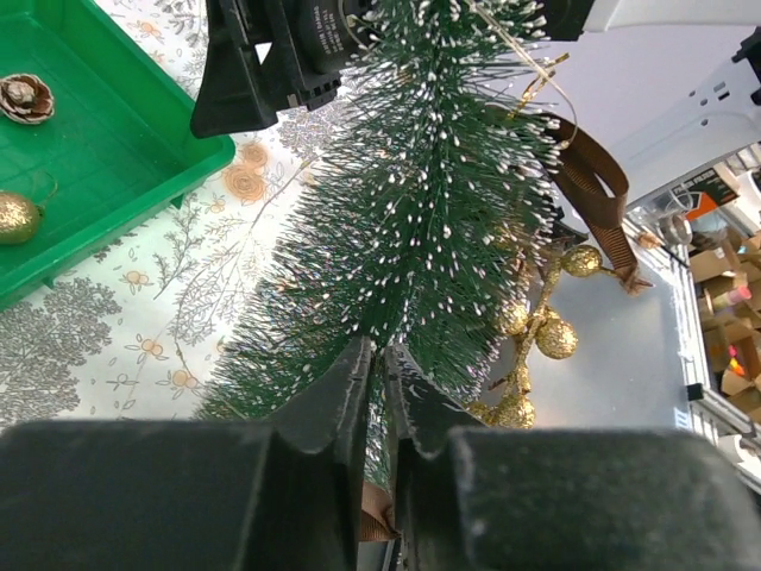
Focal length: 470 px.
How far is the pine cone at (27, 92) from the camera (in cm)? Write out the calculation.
Real span ≈ 3.9 cm
Edge pixels: (27, 74), (27, 124)
Span in the image = 124 - 74 = 50 px
Distance from the camera = focal length * real span / span in the image = 470 * 3.9 / 50 = 36.7 cm
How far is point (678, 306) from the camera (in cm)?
91.0
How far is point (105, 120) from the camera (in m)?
0.42
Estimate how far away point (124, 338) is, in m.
0.36
